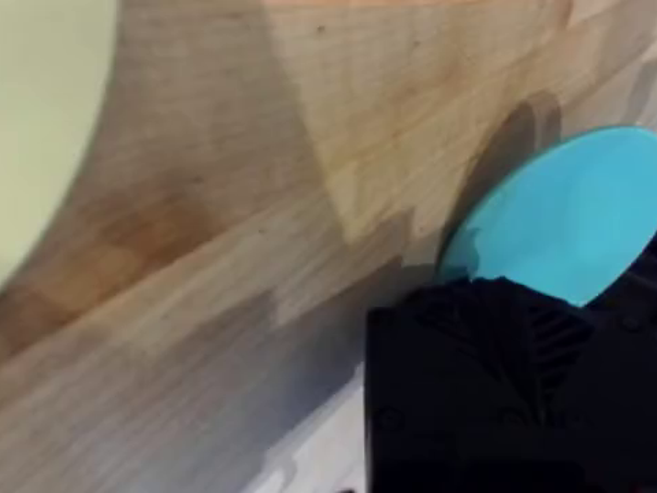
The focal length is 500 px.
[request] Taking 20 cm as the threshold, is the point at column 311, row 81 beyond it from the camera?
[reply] no
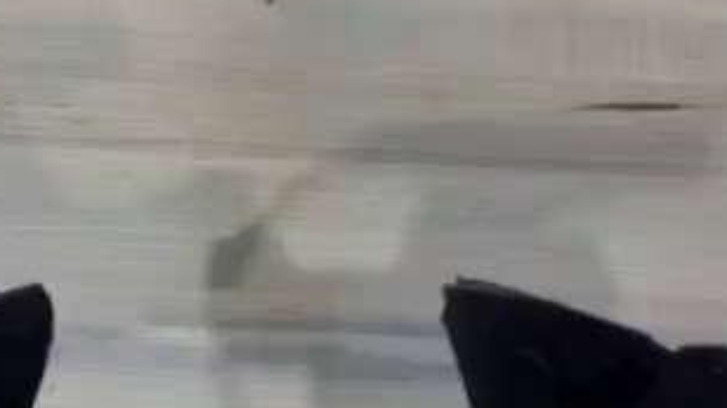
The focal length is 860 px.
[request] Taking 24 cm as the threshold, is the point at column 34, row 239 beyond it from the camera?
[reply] yes
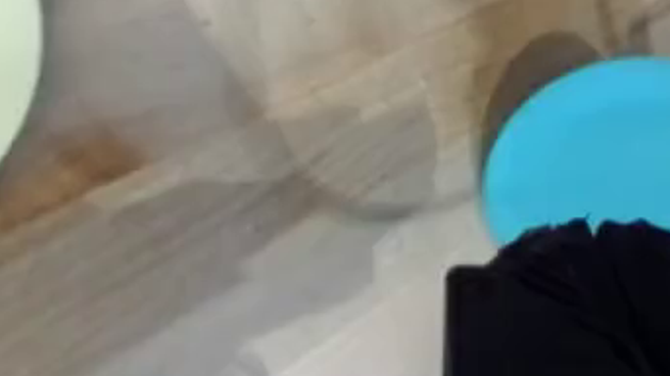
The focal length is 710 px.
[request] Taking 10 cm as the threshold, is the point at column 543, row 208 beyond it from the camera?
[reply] yes
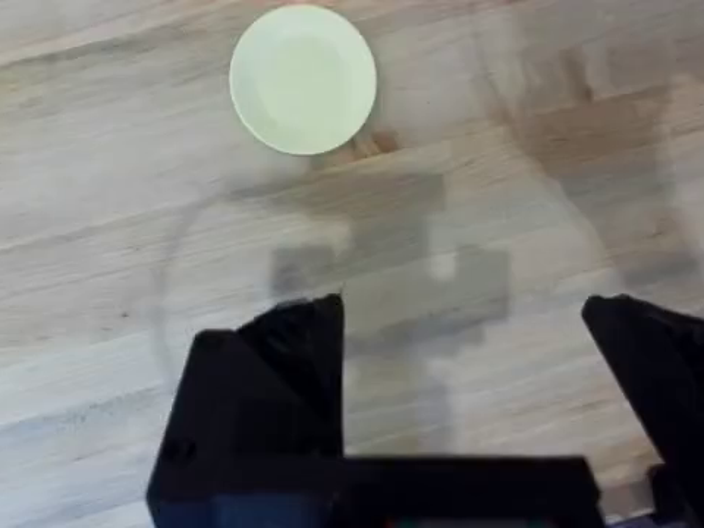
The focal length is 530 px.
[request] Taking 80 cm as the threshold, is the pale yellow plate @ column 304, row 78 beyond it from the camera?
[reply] no
